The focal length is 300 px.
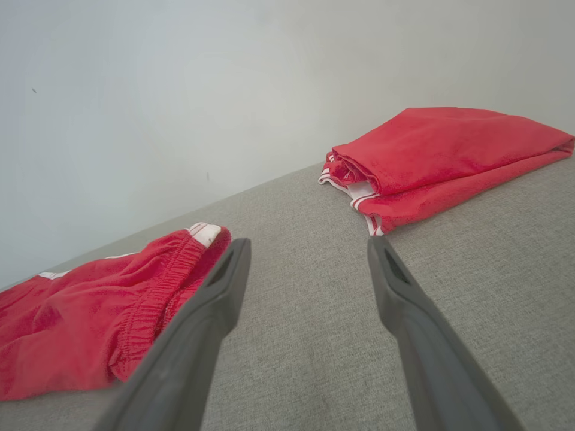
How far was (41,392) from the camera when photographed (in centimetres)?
21.7

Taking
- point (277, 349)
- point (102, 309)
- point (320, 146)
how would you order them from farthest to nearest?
point (320, 146) → point (102, 309) → point (277, 349)

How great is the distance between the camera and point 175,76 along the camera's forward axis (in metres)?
0.537

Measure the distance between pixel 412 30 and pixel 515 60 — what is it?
0.228 m

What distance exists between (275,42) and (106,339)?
1.652ft

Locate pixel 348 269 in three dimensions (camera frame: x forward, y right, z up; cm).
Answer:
(21.9, 4.7, -4.1)

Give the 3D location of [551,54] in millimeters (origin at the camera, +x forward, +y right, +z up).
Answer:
(538, 529, 328)

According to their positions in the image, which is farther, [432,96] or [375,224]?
[432,96]

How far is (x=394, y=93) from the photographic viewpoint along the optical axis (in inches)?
22.23

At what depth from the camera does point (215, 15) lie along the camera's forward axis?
501 millimetres

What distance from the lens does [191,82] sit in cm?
54.2

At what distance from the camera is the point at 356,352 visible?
0.541 feet

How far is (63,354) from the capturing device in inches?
8.22

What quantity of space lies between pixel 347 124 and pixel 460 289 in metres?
0.472

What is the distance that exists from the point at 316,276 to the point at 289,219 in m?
0.097

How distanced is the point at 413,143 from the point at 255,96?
1.180 ft

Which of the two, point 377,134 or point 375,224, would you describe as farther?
point 377,134

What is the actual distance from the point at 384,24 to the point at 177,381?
0.616 meters

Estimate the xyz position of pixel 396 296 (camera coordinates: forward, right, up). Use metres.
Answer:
(0.076, 0.030, -0.022)

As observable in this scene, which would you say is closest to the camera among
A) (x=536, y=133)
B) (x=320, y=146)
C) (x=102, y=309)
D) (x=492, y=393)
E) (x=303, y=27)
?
(x=492, y=393)

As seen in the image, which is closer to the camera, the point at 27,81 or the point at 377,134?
the point at 377,134

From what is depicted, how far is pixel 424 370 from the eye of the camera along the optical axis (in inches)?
2.22

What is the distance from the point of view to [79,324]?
222mm
